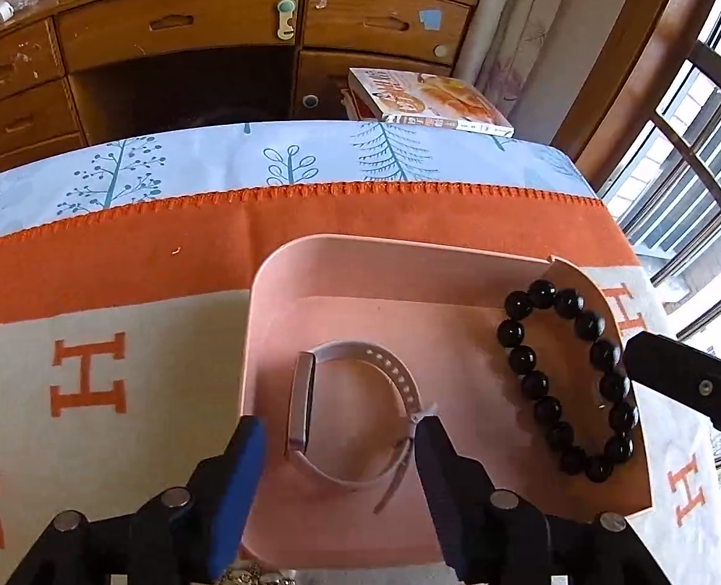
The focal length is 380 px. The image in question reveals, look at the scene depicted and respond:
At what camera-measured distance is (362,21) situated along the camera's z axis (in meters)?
0.608

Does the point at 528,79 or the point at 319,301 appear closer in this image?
the point at 319,301

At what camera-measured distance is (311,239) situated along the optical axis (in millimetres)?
157

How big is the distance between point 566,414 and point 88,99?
99.3cm

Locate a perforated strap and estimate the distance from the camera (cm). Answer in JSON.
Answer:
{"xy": [355, 413], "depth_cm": 15.9}

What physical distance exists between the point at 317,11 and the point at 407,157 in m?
0.535

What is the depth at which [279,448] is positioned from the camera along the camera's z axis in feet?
0.482

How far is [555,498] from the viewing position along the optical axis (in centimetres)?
15.2

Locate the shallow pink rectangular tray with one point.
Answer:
(269, 307)

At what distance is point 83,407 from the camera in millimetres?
139

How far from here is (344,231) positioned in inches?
8.78

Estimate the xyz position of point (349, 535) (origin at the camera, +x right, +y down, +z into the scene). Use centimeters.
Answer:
(-0.3, 9.9, 13.2)

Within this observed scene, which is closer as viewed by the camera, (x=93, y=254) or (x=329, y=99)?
(x=93, y=254)

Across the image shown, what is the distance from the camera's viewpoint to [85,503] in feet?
0.380

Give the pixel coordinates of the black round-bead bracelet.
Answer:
[566,381]

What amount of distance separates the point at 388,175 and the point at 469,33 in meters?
0.636

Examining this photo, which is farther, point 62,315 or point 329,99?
point 329,99

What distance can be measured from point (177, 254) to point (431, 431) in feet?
0.541

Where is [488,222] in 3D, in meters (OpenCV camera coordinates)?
(0.090, -0.050, 0.253)

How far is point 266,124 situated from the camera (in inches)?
11.01
